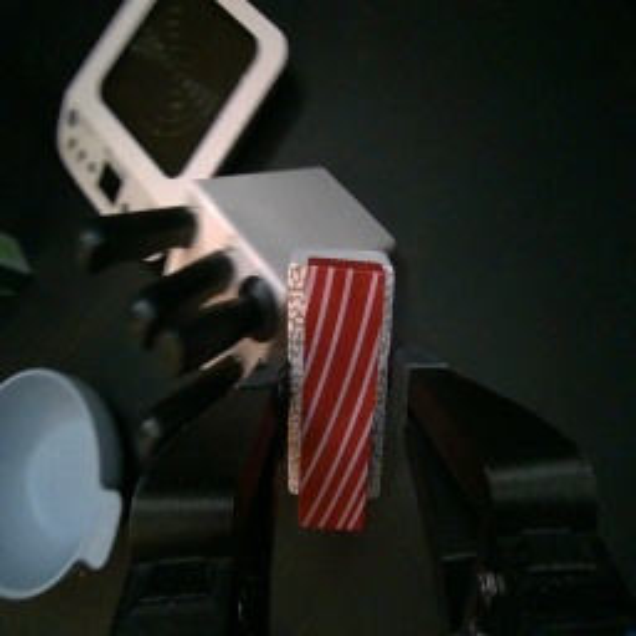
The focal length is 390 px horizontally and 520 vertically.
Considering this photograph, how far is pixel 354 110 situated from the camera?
322 mm

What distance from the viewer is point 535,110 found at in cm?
29.5

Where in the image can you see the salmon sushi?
[339,391]

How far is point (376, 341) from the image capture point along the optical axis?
0.422 feet

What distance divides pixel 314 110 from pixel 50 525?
333 mm

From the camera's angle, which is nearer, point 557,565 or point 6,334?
point 557,565

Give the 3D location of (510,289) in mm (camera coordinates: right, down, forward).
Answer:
(137, -14, 280)

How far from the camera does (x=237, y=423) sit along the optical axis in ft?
0.306

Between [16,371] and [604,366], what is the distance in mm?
480

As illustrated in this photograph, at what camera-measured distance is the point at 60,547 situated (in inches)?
11.83

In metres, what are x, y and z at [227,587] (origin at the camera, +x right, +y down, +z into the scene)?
(-0.016, 0.036, 0.069)

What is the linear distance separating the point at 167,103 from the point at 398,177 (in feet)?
0.635

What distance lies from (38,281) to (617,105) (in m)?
0.495

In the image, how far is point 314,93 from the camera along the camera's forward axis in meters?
0.332

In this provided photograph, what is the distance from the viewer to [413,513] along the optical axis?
0.903ft

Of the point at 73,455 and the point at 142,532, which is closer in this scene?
the point at 142,532

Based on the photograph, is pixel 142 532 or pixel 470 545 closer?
pixel 142 532

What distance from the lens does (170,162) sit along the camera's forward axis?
0.308 meters
